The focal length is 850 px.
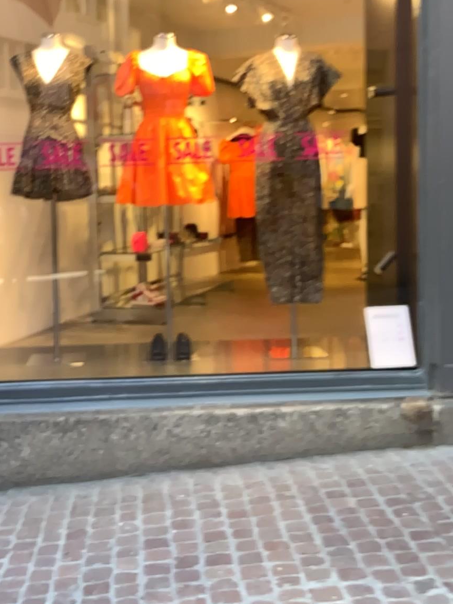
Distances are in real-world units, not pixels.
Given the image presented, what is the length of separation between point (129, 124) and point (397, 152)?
140 centimetres

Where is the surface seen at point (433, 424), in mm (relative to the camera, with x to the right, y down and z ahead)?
(996, 587, 4203)

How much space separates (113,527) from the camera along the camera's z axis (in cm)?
346

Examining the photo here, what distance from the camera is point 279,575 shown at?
9.85 feet

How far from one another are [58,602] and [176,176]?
2.20 m

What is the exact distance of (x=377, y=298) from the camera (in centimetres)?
456

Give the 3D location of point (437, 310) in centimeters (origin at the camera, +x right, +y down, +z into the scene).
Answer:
(104, 4, 423)

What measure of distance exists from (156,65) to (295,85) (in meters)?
0.74

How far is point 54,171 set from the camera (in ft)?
13.3

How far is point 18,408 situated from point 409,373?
75.1 inches

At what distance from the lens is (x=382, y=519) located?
11.0ft

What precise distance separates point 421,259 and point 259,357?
0.98 m

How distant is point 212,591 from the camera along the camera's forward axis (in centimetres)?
293

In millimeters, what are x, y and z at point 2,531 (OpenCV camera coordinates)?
(-903, 921, 3487)

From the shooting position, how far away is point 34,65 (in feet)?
14.0

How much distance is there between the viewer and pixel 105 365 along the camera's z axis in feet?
14.2

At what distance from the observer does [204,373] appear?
13.9 ft

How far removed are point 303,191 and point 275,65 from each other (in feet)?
2.27
